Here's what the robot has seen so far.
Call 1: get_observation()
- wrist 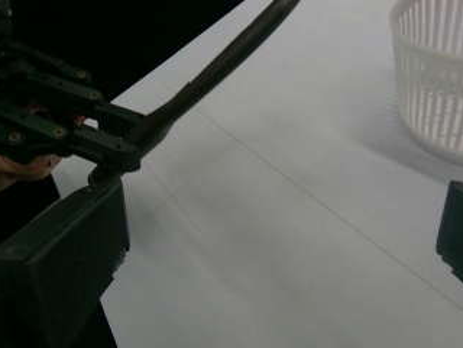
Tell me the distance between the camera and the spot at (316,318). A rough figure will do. 21 cm
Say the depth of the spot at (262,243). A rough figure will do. 26 cm
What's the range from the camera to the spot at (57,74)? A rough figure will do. 22 cm
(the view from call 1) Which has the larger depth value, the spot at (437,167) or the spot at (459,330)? the spot at (437,167)
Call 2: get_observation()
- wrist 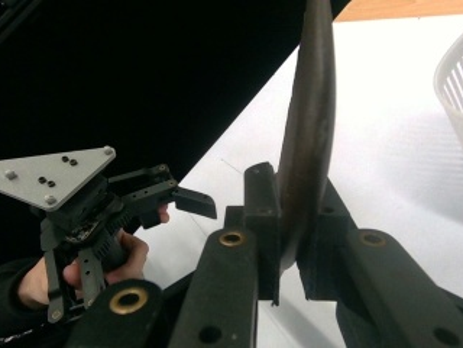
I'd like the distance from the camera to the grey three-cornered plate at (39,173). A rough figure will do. 23 cm
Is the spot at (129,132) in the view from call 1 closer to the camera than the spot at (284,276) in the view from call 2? yes
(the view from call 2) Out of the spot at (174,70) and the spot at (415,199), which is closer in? the spot at (415,199)
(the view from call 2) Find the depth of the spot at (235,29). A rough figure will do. 113 cm
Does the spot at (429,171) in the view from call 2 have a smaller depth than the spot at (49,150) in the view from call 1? no
